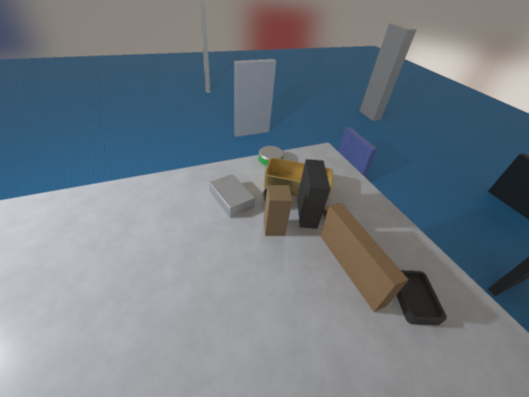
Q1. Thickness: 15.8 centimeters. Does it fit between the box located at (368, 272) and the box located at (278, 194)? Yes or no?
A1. No

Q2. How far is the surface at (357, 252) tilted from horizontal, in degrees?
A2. 90 deg

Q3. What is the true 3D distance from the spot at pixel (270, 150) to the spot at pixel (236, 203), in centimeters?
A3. 28.2 centimeters

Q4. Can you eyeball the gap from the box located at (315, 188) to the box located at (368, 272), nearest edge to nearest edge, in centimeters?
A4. 2.1 centimeters

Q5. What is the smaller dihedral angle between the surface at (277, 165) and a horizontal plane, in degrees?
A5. 90 deg

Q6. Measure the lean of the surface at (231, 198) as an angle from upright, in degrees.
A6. 90 deg

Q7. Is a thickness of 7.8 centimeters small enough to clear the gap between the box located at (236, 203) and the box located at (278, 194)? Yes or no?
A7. No

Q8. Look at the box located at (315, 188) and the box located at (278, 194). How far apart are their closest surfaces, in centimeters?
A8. 4.3 centimeters

